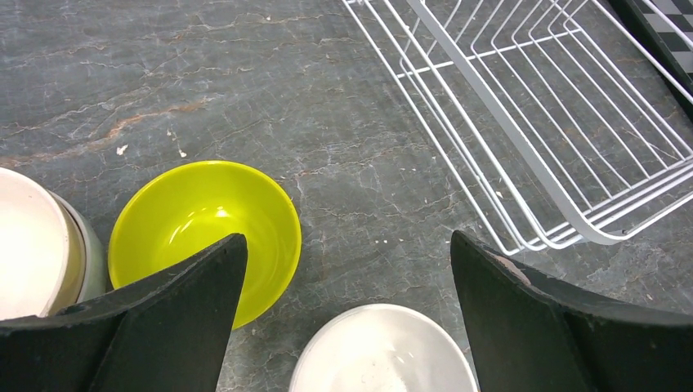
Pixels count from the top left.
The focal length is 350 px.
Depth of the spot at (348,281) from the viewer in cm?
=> 27.2 cm
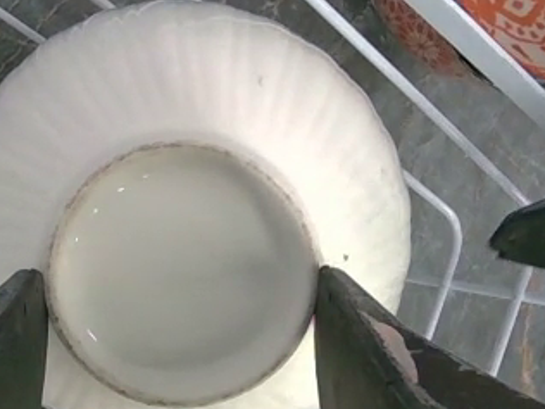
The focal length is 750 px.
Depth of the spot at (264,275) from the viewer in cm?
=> 14.5 cm
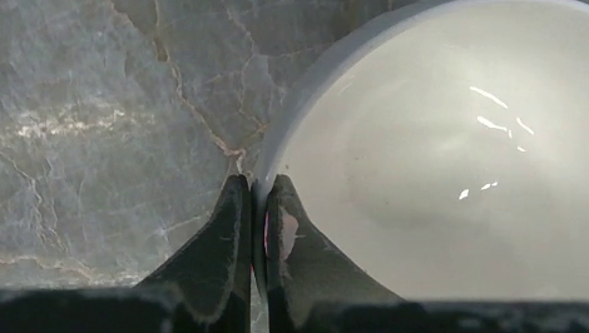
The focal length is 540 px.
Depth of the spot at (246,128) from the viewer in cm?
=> 24.0 cm
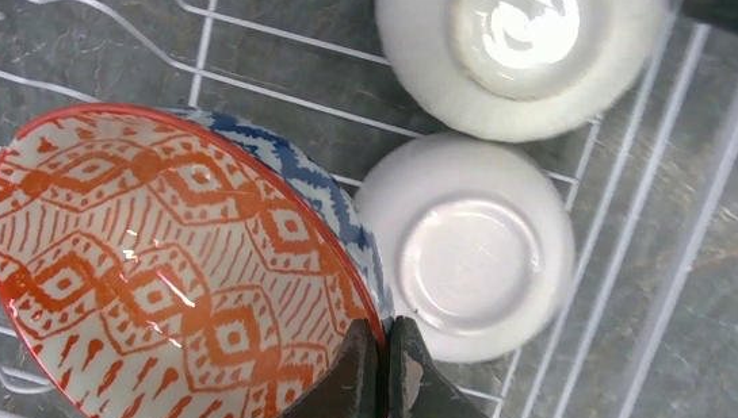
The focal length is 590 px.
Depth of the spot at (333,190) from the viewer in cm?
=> 13.9 cm
